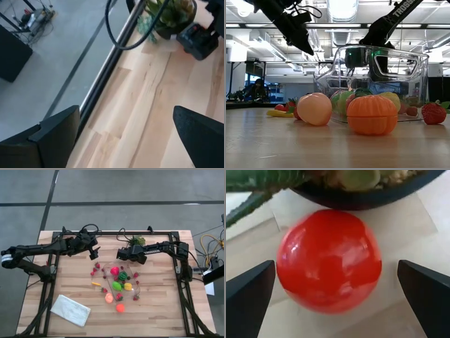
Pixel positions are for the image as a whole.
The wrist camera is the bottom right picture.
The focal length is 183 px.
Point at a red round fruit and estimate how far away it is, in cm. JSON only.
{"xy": [329, 261], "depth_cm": 7.9}
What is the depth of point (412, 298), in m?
0.093
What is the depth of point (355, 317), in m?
0.115
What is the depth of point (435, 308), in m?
0.078
